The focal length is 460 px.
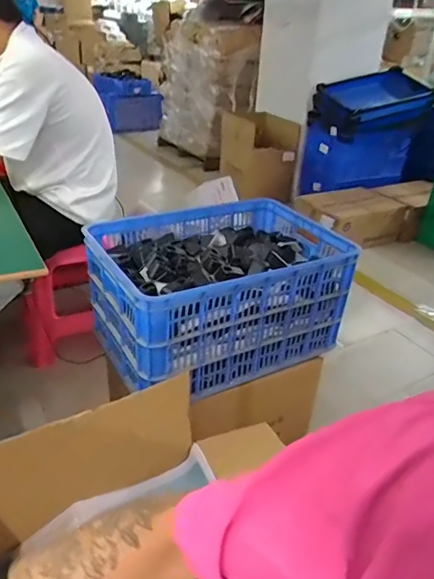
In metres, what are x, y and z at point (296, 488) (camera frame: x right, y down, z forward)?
(0.046, 0.115, 0.264)

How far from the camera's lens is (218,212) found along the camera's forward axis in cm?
125.0

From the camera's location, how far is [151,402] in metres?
0.832

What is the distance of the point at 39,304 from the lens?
1530 millimetres

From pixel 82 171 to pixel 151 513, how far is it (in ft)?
4.236

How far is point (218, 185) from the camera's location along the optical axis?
2.008 meters

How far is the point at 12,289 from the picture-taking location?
0.855 metres

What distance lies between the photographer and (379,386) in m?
1.675

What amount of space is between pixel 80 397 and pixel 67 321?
0.929 ft

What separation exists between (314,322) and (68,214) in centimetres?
87.3

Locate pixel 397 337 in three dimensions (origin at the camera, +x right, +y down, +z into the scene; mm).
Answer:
(727, 195, 1846)

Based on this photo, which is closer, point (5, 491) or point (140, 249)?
point (5, 491)

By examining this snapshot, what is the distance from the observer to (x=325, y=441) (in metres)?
0.265

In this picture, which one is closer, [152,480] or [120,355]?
[152,480]

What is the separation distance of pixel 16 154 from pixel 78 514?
39.03 inches

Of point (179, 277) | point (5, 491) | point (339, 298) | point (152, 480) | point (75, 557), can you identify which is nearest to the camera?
point (75, 557)

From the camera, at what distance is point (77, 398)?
163.2 cm

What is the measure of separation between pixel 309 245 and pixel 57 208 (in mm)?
811

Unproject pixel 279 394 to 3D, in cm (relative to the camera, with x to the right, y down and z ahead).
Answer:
(22.5, 37.9, 165.2)

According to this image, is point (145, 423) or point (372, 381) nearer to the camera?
point (145, 423)

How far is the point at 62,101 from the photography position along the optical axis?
1.317 metres

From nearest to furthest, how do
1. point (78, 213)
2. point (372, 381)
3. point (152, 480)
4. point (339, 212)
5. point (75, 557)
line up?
point (75, 557) < point (152, 480) < point (78, 213) < point (372, 381) < point (339, 212)

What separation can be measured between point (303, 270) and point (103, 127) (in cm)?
86.3
